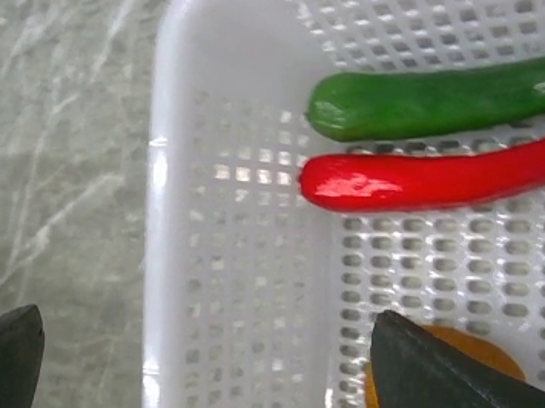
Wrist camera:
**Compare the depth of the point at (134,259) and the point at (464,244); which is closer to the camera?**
the point at (464,244)

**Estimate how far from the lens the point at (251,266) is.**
approx. 287 mm

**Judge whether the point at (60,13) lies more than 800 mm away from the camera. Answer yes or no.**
no

